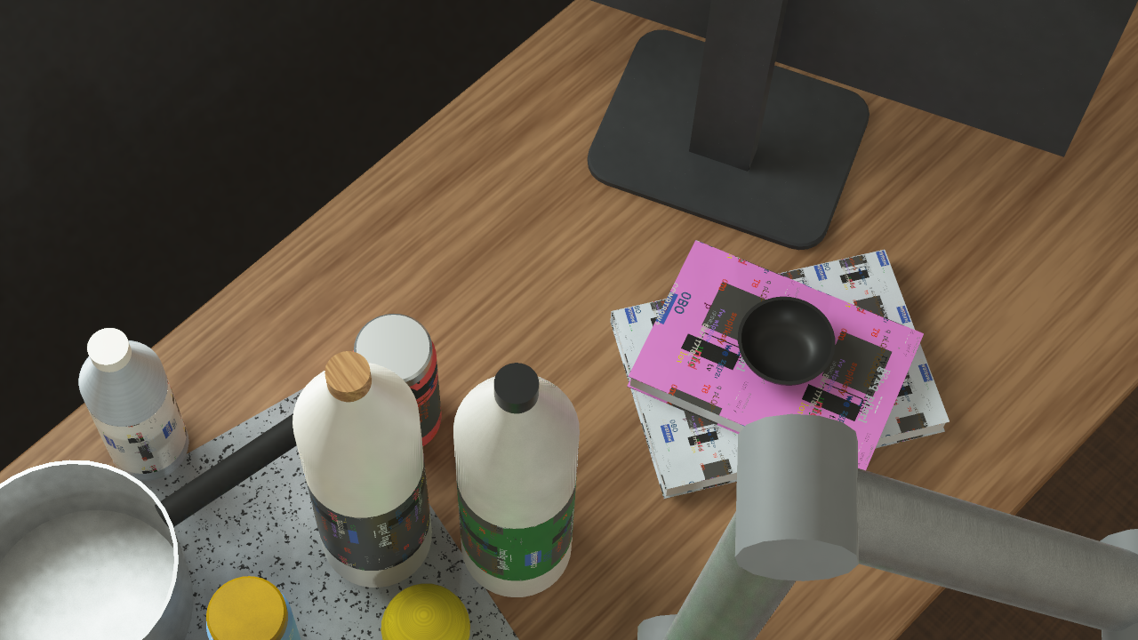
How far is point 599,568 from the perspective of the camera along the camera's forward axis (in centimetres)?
159.6

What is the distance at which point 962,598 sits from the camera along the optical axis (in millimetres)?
2418

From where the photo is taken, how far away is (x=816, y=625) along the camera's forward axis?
5.181 ft

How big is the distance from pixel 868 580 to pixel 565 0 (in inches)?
37.18

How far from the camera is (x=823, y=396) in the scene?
1.62 meters

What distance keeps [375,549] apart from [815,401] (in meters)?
0.38

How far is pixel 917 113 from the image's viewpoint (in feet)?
5.88

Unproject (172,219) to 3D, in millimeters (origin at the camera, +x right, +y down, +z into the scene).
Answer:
(-388, -99, 1963)

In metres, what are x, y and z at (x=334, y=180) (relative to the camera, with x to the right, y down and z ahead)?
(-0.254, -0.152, 2.170)

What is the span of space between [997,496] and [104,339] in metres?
0.72

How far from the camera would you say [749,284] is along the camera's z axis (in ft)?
5.46

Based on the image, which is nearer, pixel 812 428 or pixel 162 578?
pixel 812 428

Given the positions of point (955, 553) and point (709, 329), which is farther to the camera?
point (709, 329)

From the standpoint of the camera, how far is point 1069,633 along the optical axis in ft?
7.88

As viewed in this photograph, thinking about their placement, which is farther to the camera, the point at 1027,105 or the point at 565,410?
the point at 1027,105

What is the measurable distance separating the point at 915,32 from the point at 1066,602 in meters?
0.55

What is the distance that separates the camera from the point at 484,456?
1.36 metres
